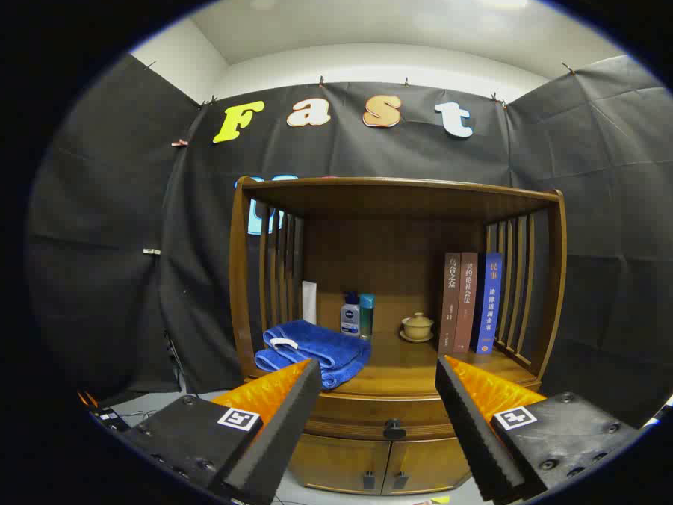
[request] Please tell me the depth of the square black-and-white marker at pixel 238,418 as seen from the camera. Answer in a sentence.
[reply] The range from the camera to the square black-and-white marker at pixel 238,418 is 62 mm.
[request] is pixel 340,306 more distant from the lens than pixel 383,213
Return a boolean.
[reply] True
[request] Which of pixel 557,266 or pixel 464,349 is the shorter distance from the camera? Answer in a sentence.
[reply] Checking pixel 557,266 against pixel 464,349, the one with less depth is pixel 557,266.
[request] Check whether the distance from the camera to pixel 444,341 is below 1000 mm. Return a boolean.
[reply] True
[request] depth from camera for pixel 384,365
Answer in a sentence.
[reply] The depth of pixel 384,365 is 444 mm.
[request] How far would I have to move to get from pixel 384,365 to the square black-and-white marker at pixel 238,418 in a straight line? Answer in a sentence.
[reply] The segment joining pixel 384,365 and the square black-and-white marker at pixel 238,418 has a length of 450 mm.
